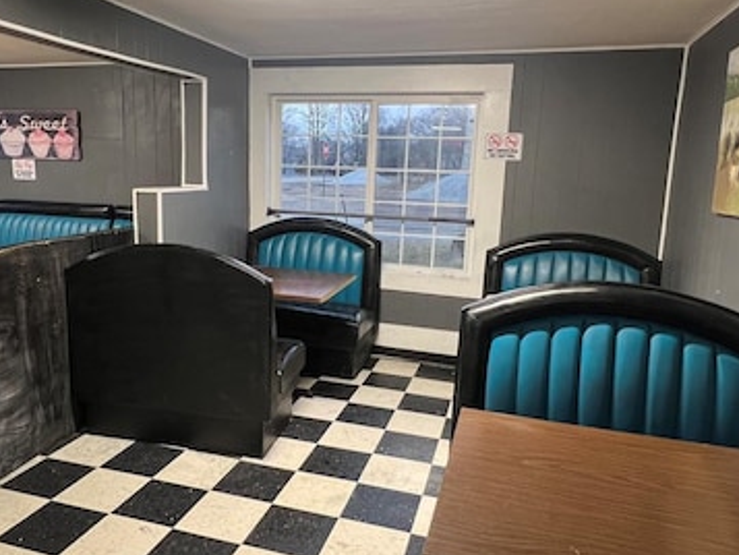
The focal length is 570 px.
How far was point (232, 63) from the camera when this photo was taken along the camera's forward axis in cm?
439

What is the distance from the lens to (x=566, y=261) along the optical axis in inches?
142

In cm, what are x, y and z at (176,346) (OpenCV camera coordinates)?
(-97, 35, 278)

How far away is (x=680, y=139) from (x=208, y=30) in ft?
10.5

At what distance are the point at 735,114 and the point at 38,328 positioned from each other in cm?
346

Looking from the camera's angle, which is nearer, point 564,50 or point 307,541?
point 307,541

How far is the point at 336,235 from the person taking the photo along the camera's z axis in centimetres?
434

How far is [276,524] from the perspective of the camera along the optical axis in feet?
7.65

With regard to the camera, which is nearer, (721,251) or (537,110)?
(721,251)

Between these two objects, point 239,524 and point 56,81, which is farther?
point 56,81

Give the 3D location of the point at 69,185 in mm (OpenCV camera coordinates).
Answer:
(-2653, -811, 4804)

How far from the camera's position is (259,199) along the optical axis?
4.87 meters

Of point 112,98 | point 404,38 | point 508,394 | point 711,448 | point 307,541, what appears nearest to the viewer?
point 711,448

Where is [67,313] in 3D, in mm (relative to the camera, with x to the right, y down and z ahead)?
(-1593, 189, 2870)

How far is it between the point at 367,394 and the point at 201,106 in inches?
91.3

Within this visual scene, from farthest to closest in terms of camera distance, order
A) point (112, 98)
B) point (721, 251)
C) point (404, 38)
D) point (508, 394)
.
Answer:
point (112, 98) → point (404, 38) → point (721, 251) → point (508, 394)

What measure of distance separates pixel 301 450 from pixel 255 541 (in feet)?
2.56

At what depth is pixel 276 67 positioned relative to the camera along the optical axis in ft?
15.3

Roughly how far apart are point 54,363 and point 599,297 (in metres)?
2.57

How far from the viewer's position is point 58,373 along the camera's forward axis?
9.39ft

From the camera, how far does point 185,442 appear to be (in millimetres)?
2922

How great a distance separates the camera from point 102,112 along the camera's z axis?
463 centimetres

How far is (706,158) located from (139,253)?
308 centimetres
